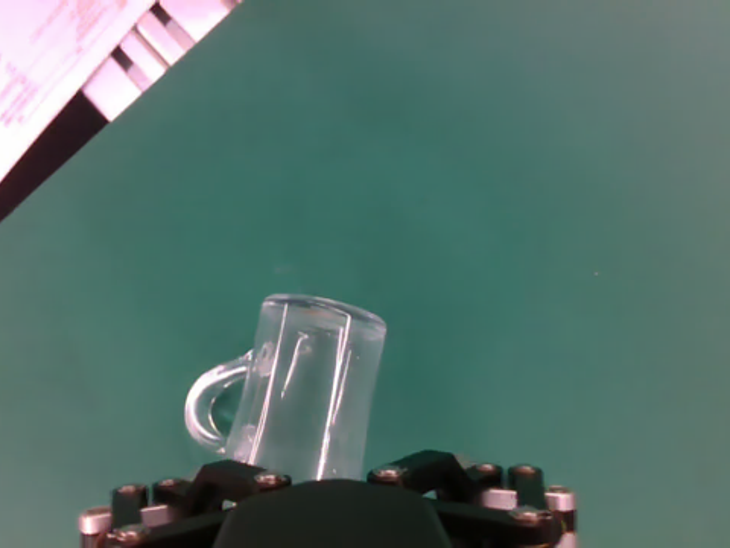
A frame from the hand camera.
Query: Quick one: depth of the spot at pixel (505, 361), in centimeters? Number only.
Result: 42
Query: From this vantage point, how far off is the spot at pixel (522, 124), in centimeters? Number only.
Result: 44
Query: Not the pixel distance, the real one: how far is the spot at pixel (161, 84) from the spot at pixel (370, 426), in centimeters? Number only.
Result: 27
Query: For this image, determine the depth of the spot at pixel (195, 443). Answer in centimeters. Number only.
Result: 43
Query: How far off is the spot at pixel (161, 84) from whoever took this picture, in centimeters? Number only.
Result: 46
